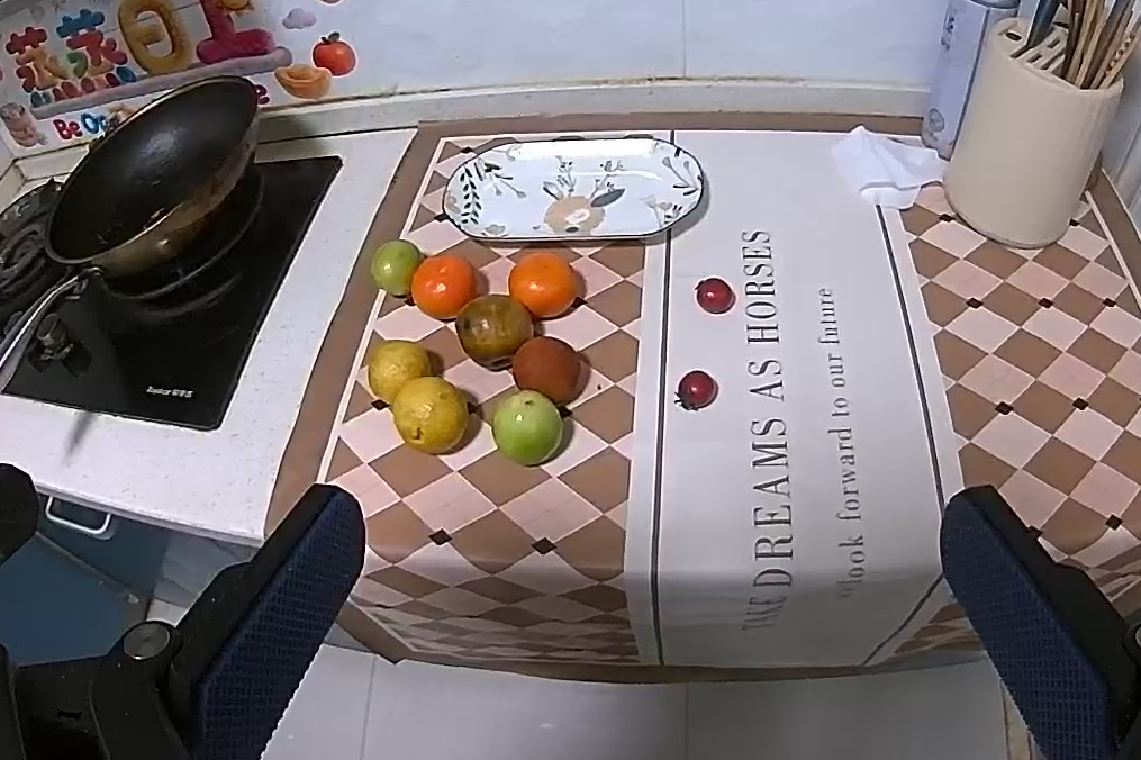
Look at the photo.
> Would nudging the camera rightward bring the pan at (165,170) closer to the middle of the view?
No
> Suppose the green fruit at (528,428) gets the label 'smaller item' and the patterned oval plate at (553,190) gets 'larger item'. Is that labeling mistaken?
No
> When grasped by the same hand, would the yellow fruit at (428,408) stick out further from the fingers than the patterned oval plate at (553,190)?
No
